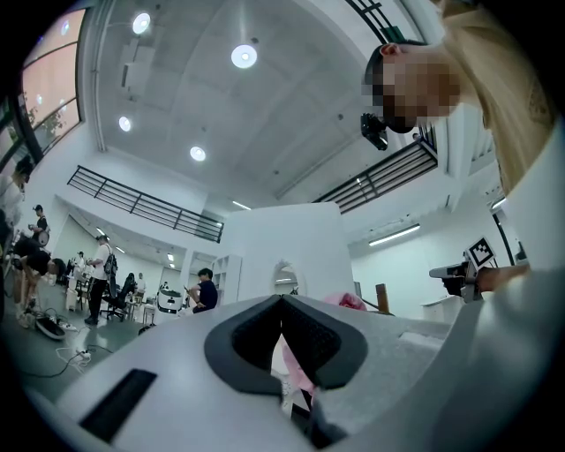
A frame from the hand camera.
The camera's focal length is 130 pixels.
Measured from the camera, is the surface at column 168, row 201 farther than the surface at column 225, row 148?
No.
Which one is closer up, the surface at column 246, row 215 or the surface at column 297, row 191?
surface at column 246, row 215
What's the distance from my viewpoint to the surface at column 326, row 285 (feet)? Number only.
3.6
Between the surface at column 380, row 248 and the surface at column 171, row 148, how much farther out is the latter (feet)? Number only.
2.9
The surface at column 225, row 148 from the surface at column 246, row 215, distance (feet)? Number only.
12.0
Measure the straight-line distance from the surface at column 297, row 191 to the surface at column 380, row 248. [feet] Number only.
16.4
